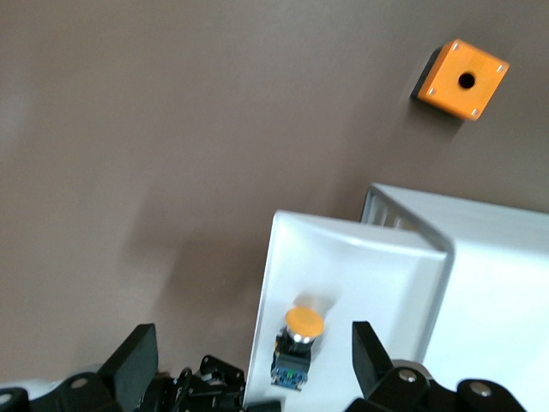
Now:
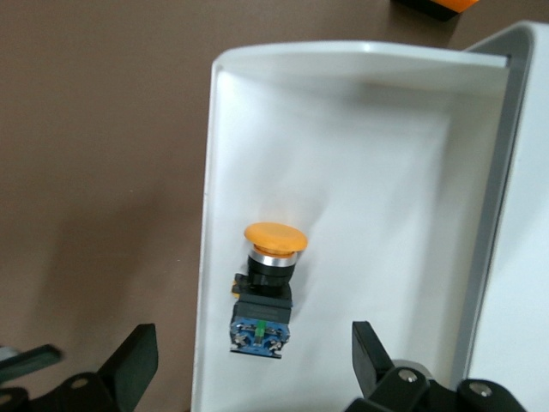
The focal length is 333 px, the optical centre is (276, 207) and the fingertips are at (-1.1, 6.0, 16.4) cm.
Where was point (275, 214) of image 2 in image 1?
[304, 304]
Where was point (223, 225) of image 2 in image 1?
[271, 306]
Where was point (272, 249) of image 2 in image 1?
[300, 331]
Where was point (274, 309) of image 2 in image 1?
[299, 364]
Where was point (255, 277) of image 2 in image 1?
[290, 347]
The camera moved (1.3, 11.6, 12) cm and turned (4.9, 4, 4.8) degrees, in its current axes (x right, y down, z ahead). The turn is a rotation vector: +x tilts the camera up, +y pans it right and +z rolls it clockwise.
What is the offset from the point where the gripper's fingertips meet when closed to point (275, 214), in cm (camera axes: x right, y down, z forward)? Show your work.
Match in image 1: (304, 304)
Lens distortion: small
Corrected for the turn = (304, 304) rotated by (-4.9, -4, -4.8) degrees = (291, 333)
Shift in y = 333 - 214 = 119 px
Pixels from centre = 333 - 207 = 126 px
Depth = (focal length * move down - pixels from centre * move ahead) / shift = (333 * 11.6 - 126 * 12) / 119 = (3862.8 - 1512) / 119 = 2350.8 / 119 = 19.8 cm
Right of the camera = (x - centre x) * depth / focal length = (275 - 276) * 19.8 / 333 = -0.1 cm
Down from the camera = (y - centre y) * depth / focal length = (214 - 207) * 19.8 / 333 = 0.4 cm
Offset = (right, down, depth) - fingertips = (-0.1, 0.4, 19.8) - (-1.1, 6.0, 16.4) = (1.0, -5.6, 3.4) cm
Between the fingers? no
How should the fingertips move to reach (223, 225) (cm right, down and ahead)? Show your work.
Match in image 1: (271, 306)
Lens distortion: small
Corrected for the turn = (271, 306) rotated by (-4.9, -4, -4.8) degrees = (257, 339)
Shift in y = 339 - 225 = 114 px
Pixels from centre = 339 - 207 = 132 px
Depth = (focal length * move down - pixels from centre * move ahead) / shift = (333 * 11.6 - 132 * 12) / 114 = (3862.8 - 1584) / 114 = 2278.8 / 114 = 20.0 cm
Right of the camera = (x - centre x) * depth / focal length = (223 - 276) * 20.0 / 333 = -3.2 cm
Down from the camera = (y - centre y) * depth / focal length = (225 - 207) * 20.0 / 333 = 1.1 cm
Offset = (right, down, depth) - fingertips = (-3.2, 1.1, 20.0) - (-1.1, 6.0, 16.4) = (-2.1, -4.9, 3.6) cm
Between the fingers? no
